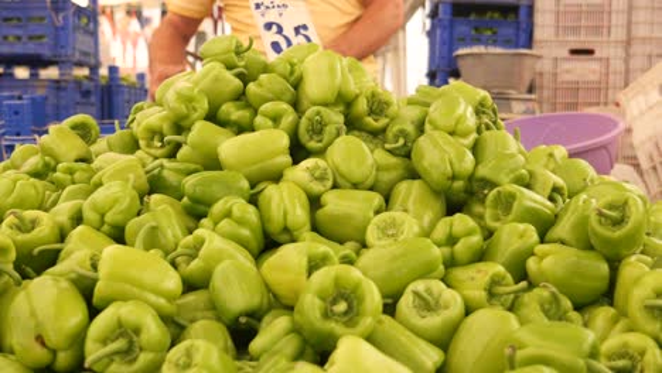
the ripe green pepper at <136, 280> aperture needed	0.06 m
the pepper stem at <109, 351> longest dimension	0.05 m
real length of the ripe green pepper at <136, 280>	0.09 m
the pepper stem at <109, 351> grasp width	0.01 m
